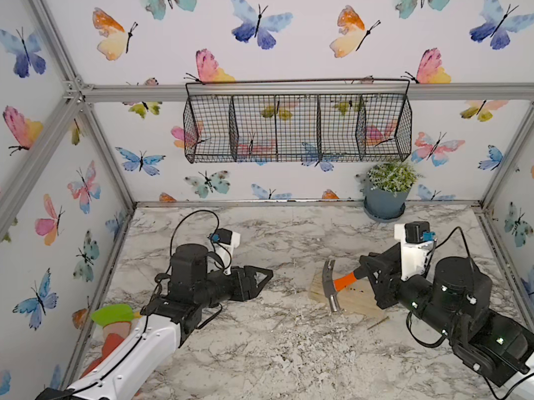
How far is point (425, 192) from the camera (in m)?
1.253
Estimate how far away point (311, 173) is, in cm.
119.8
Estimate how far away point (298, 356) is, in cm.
90.8
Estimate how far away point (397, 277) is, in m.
0.588
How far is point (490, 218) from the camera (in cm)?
126.1
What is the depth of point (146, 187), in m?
1.224
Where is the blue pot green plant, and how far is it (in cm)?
(385, 186), 109.9 cm
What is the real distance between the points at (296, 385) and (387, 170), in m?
0.653
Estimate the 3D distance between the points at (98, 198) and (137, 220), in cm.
13.5
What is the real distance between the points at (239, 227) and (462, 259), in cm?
76.7
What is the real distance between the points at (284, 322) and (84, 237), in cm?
60.0
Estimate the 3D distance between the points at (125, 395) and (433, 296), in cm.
43.1
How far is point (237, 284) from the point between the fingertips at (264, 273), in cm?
10.6
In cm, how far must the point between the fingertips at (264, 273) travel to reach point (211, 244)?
14.9
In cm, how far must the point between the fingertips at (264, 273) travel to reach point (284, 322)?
20.3
